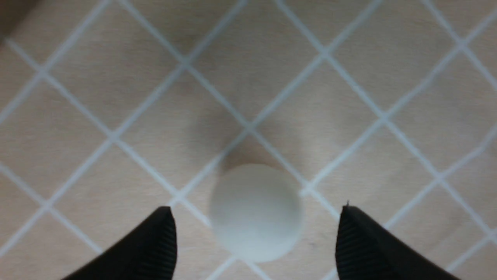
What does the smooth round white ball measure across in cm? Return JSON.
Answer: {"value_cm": 3.7}
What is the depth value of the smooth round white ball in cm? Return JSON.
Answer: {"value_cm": 13.0}
